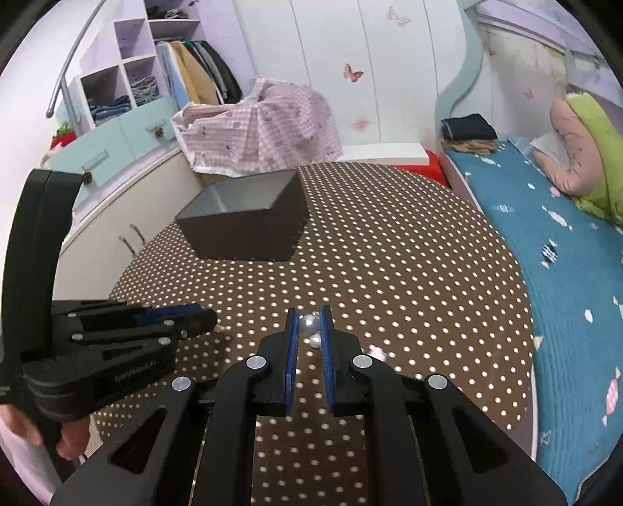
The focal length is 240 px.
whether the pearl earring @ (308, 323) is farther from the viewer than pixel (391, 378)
yes
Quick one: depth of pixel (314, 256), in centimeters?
26.7 centimeters.
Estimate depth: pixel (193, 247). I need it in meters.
About 0.304 meters.
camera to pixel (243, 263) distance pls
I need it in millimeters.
I'd estimate 286 millimeters.
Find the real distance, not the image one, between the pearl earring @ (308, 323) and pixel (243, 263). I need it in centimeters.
Best guess: 17.6 centimeters.
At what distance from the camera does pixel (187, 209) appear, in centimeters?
Roughly 28.5 centimeters from the viewpoint.
